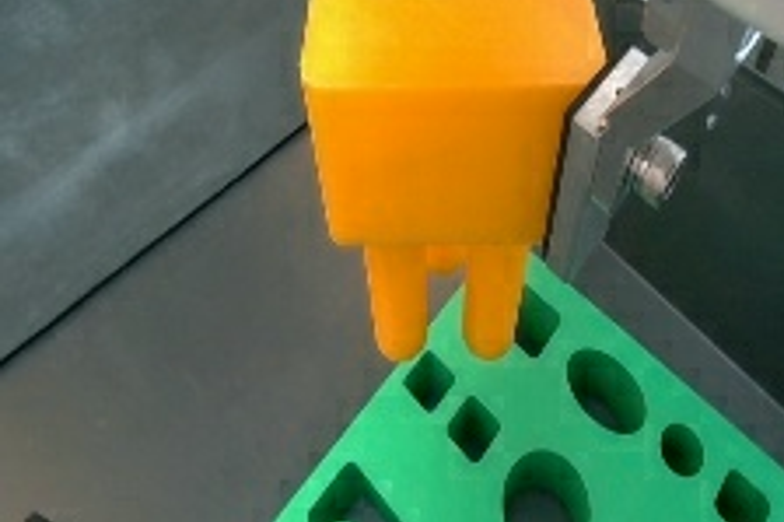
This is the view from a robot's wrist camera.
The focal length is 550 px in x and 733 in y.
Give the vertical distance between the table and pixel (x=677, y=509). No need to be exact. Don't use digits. Forty-nine millimetres
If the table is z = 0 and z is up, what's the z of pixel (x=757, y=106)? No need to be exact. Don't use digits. One hundred fifty-two millimetres
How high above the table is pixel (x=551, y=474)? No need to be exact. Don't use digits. Twenty-three millimetres
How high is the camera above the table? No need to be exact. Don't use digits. Three hundred eighty-three millimetres
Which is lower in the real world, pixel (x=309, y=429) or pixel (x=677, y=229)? Pixel (x=309, y=429)
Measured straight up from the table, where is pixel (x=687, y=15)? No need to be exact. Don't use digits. Three hundred twenty-eight millimetres
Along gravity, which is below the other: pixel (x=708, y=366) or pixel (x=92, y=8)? Pixel (x=708, y=366)
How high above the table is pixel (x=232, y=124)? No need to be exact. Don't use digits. Twenty-eight millimetres
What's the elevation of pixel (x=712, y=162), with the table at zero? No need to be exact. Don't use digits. One hundred ten millimetres
